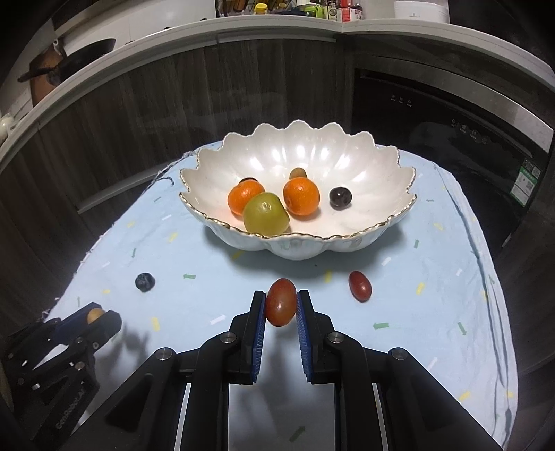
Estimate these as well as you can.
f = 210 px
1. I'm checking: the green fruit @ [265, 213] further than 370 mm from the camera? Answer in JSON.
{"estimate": false}
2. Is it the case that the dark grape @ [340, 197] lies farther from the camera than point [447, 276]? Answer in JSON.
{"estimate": true}
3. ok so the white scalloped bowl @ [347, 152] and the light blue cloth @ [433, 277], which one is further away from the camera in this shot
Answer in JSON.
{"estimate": "white scalloped bowl"}
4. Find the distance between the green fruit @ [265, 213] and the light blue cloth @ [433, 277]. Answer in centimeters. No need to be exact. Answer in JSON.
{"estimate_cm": 19}
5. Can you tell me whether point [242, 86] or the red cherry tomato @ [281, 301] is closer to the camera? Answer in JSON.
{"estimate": "red cherry tomato @ [281, 301]"}
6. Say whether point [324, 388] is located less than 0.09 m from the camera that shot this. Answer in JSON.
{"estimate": false}
